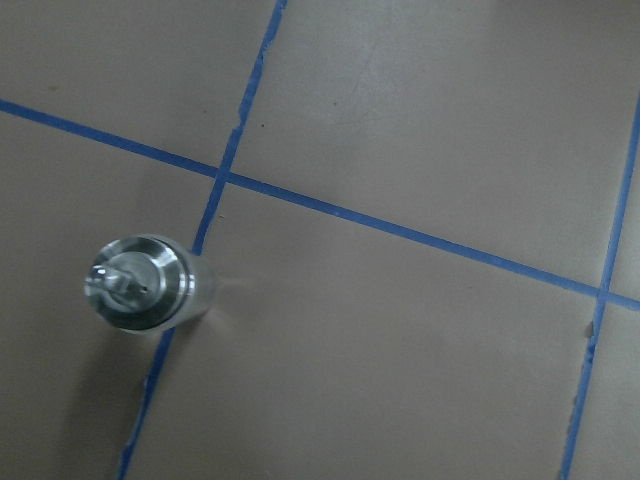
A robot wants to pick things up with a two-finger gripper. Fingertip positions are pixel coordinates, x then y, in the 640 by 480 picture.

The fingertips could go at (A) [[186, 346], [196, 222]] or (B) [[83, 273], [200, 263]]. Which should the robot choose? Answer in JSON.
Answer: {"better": "B", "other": "slips"}

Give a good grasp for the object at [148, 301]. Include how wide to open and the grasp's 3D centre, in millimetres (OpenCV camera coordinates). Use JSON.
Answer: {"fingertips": [[141, 347], [148, 219]], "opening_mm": 76, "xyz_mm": [-106, 27, 279]}

